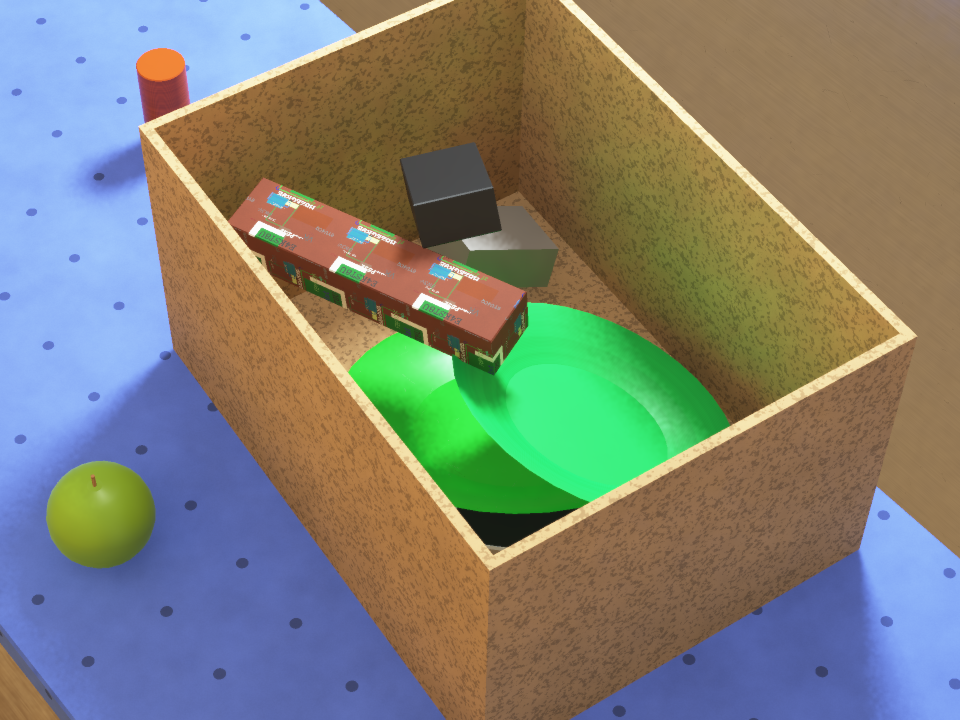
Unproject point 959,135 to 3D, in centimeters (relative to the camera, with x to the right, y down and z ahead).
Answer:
(36.6, -17.1, 159.7)

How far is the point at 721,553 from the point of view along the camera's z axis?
126.8cm

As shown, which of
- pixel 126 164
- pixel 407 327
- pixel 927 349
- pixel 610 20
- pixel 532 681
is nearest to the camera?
pixel 532 681

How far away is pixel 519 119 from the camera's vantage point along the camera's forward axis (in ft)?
5.024

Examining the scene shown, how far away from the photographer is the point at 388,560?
1.263 meters

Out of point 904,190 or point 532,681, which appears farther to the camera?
point 904,190

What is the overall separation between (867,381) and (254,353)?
15.00 inches

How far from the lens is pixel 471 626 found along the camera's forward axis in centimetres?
118.0

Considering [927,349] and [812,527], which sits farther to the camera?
[927,349]

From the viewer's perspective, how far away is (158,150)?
130.8cm

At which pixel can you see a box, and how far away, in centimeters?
(382, 276), 131.0 centimeters

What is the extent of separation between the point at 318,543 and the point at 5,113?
486 mm

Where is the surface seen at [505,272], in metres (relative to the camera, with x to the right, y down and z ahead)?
(0.018, -0.062, 1.488)

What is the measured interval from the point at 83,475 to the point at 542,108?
421mm

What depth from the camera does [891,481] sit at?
1.911 metres

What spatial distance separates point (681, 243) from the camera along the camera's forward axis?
140.4cm

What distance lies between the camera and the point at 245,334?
4.321 ft

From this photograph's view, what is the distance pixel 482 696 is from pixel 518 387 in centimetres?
21.8
